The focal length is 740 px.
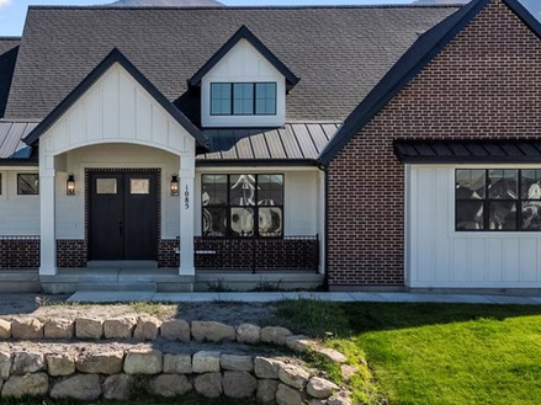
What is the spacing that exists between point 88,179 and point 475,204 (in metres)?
9.04

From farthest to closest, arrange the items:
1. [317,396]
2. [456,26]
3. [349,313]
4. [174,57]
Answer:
[174,57] > [456,26] > [349,313] > [317,396]

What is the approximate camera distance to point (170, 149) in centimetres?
1632

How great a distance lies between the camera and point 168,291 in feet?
52.6

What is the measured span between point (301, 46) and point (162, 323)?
1180 cm

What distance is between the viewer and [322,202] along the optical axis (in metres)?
17.8

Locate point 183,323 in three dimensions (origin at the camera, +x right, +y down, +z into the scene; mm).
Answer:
(-1525, 2093, 12767)

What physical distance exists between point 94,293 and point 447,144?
8.19 meters

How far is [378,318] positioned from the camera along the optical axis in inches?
540

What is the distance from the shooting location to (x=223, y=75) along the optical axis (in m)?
18.7

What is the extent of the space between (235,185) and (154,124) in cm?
292

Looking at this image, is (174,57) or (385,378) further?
(174,57)

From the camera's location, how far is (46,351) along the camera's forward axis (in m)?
11.9

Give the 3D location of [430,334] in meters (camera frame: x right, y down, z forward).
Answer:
(2.68, 2.25, 13.06)

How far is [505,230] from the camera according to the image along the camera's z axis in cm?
1645

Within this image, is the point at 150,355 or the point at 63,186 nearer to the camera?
the point at 150,355

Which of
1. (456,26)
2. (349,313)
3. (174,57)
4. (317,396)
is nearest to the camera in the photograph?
(317,396)

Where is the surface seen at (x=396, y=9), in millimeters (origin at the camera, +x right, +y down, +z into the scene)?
(3832, -6018, 24029)

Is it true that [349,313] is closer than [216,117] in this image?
Yes

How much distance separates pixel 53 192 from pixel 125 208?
100 inches

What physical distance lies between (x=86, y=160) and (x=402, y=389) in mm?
10161

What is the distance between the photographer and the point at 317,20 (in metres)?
23.4

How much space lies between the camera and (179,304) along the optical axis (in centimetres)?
1424
